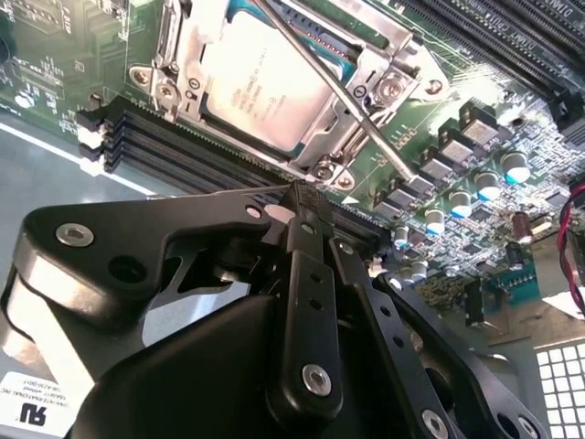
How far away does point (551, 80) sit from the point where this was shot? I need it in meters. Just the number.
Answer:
0.107
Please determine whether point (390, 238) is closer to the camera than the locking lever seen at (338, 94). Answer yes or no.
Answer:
no
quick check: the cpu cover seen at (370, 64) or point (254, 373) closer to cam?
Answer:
point (254, 373)
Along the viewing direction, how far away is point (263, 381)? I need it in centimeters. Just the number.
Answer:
6.6
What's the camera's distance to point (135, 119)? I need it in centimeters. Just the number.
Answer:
15.5
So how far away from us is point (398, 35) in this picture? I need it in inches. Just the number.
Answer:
4.2
